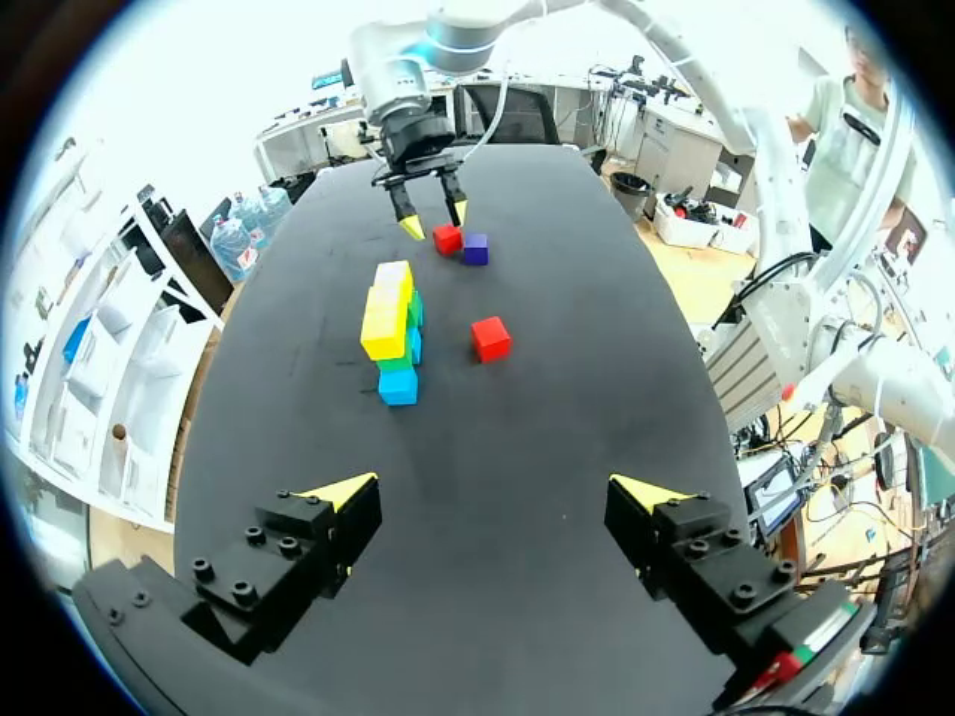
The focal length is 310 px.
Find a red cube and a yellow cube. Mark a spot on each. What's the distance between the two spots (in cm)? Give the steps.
Red cube: pixel (488, 334), depth ≈ 30.7 cm
Yellow cube: pixel (382, 327), depth ≈ 23.8 cm
Difference in the image plane ≈ 8.3 cm
Depth difference = 30.7 - 23.8 = 6.9 cm
Straight-line distance = √(difference in the image plane² + depth difference²) = √(8.3² + 6.9²) = 10.8 cm
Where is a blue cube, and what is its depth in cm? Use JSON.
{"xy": [396, 384], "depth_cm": 27.9}
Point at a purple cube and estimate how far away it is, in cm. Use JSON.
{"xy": [475, 242], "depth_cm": 38.5}
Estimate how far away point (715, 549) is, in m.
0.050
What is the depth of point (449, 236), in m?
0.396
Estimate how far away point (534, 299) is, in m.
0.371
